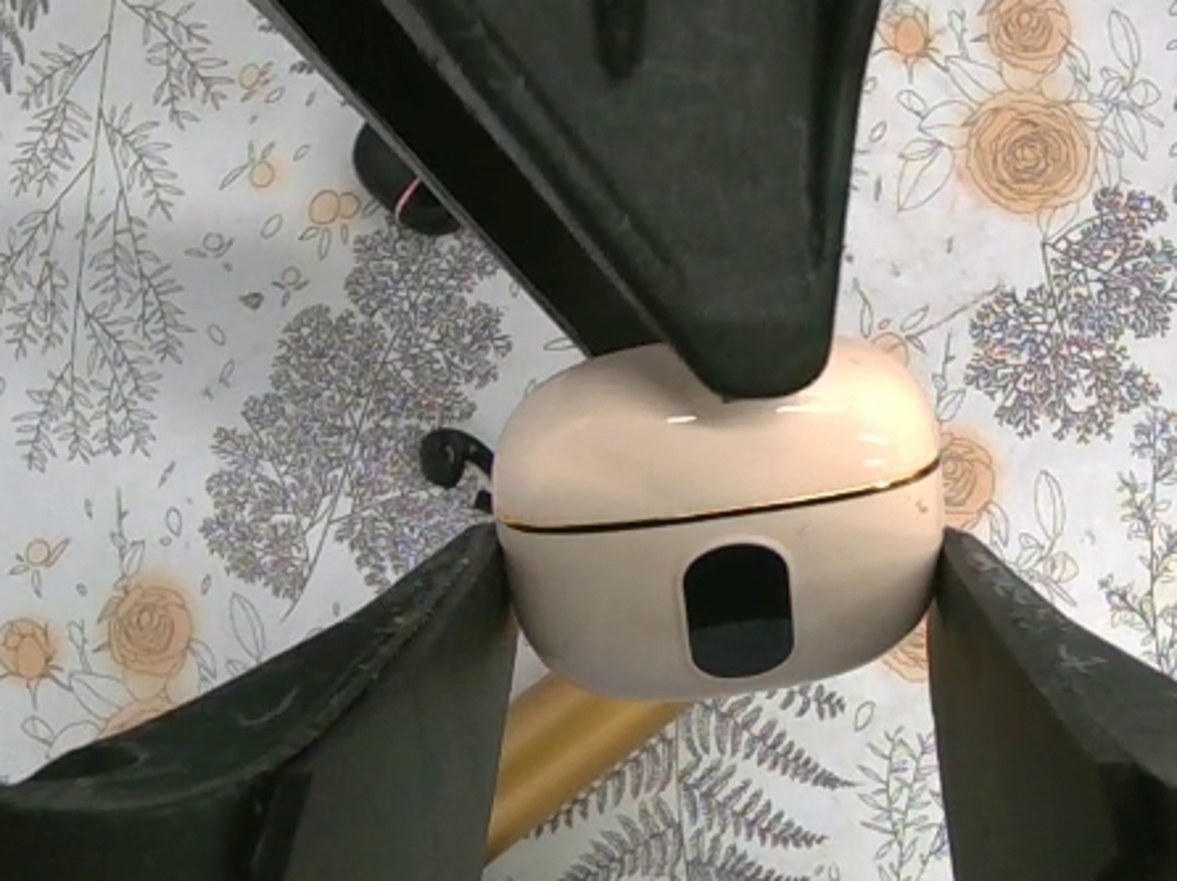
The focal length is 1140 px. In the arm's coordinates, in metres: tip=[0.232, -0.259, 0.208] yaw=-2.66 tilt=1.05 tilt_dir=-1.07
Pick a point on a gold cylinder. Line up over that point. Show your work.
Gold cylinder: pixel (579, 731)
Spot straight below the gripper: (719, 558)
Error right in the image ≈ -0.048 m
Error up in the image ≈ -0.039 m
Image right, in the arm's axes = (cos(yaw), sin(yaw)) = (cos(-2.66), sin(-2.66)) = (-0.886, -0.463)
Image up, in the arm's axes = (-sin(yaw), cos(yaw)) = (0.463, -0.886)
Move = error right × image right + error up × image up = -0.048 × (-0.886, -0.463) + (-0.039) × (0.463, -0.886) = (0.024, 0.057) m
Target = tip + move = (0.232, -0.259) + (0.024, 0.057) = (0.256, -0.202) m
Length of the move = √(0.024² + 0.057²) = 0.062 m
Already lined up (within 0.02 m)? 0.062 ≥ 0.02, so no
